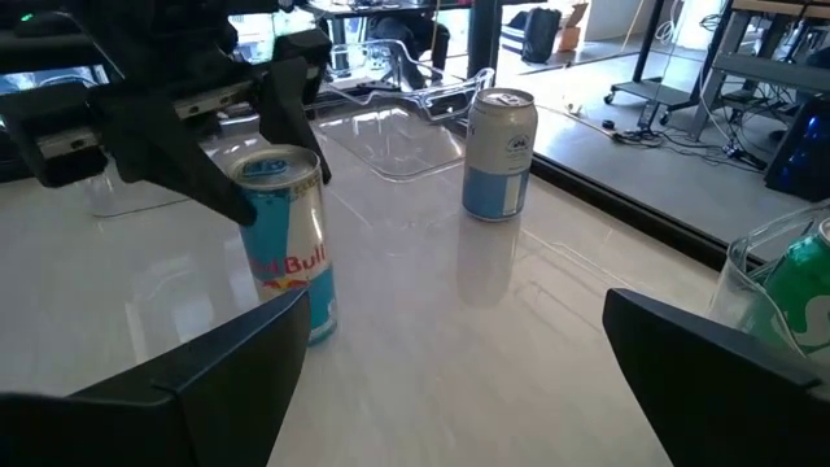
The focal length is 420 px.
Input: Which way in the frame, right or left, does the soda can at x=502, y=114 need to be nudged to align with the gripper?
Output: left
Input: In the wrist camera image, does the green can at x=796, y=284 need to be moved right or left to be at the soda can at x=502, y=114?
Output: left
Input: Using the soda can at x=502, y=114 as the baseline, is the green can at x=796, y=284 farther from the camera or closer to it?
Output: closer
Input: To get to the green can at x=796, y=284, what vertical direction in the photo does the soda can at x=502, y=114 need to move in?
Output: down
